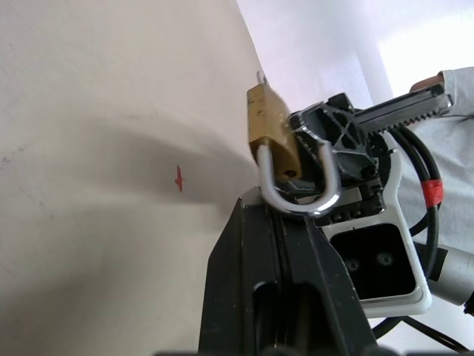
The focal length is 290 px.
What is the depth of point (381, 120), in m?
0.14
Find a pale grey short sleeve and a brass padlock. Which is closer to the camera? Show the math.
Pale grey short sleeve: pixel (458, 79), depth ≈ 67.7 cm
Brass padlock: pixel (269, 113), depth ≈ 8.4 cm
Compare the depths: 8.4 < 67.7
Closer: brass padlock
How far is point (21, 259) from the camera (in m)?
0.07
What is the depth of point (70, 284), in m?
0.08
